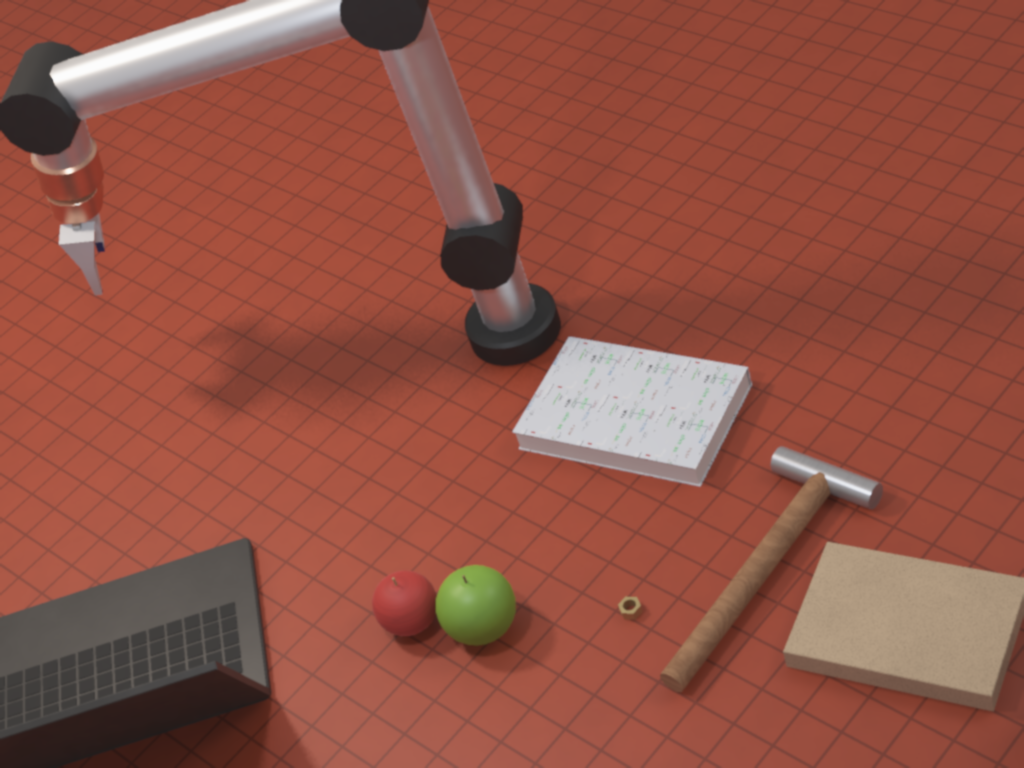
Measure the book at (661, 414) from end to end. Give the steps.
Actual size ≈ 21.0 cm
Opposite edges: (538, 389), (729, 428)
Size in the image = √((729 - 538)² + (428 - 389)²) = 195 px
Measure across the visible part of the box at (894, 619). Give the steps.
Actual size ≈ 19.0 cm
Opposite edges: (804, 600), (1013, 645)
Size in the image = √((1013 - 804)² + (645 - 600)²) = 214 px
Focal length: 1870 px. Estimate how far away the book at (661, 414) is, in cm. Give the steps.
Distance from the camera = focal length · actual size / size in the image = 1870 · 21.0 / 195 = 201.4 cm
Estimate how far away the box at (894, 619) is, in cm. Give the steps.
Distance from the camera = focal length · actual size / size in the image = 1870 · 19.0 / 214 = 166.0 cm
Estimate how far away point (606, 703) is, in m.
1.71
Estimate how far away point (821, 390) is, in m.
1.91
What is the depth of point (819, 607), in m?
1.70
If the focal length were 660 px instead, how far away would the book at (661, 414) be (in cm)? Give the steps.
Distance from the camera = focal length · actual size / size in the image = 660 · 21.0 / 195 = 71.1 cm
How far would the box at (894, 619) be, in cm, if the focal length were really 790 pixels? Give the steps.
Distance from the camera = focal length · actual size / size in the image = 790 · 19.0 / 214 = 70.1 cm
